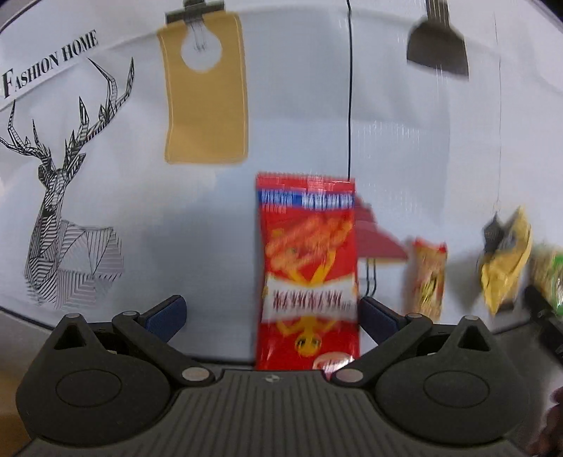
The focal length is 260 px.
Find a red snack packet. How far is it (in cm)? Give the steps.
Location: (310, 271)
Opposite edges: (263, 271), (357, 271)
Apparent size = 357 - 263 = 94 px
Actual size ≈ 5.4 cm
Distance = focal length * actual size / apparent size = 260 * 5.4 / 94 = 14.9 cm
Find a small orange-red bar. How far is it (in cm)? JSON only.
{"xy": [428, 278], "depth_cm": 14.3}
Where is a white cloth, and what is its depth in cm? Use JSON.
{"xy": [106, 168], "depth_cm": 16.4}
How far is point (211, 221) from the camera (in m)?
0.154
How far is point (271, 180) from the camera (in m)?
0.155
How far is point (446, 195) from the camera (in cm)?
15.3
